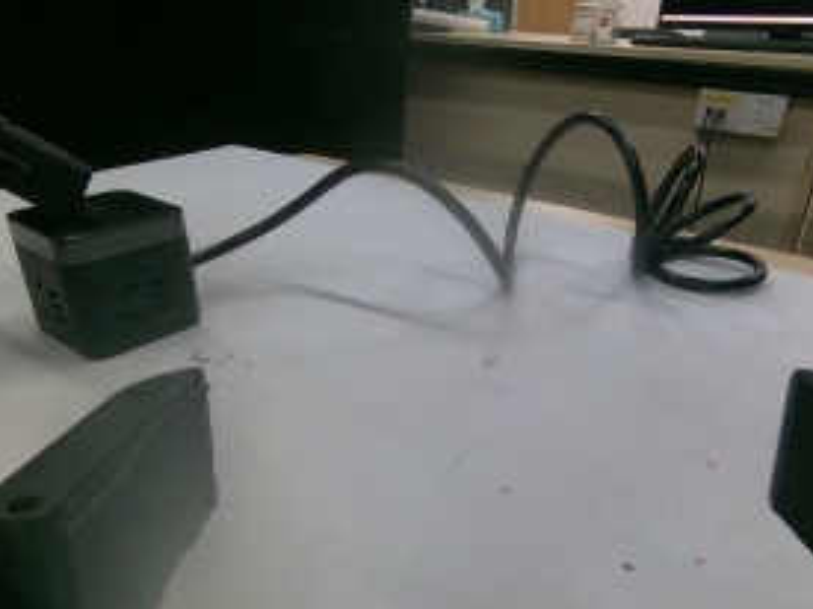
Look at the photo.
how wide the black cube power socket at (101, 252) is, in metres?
0.071 metres or so.
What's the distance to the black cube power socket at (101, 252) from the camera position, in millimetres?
About 267 millimetres from the camera.
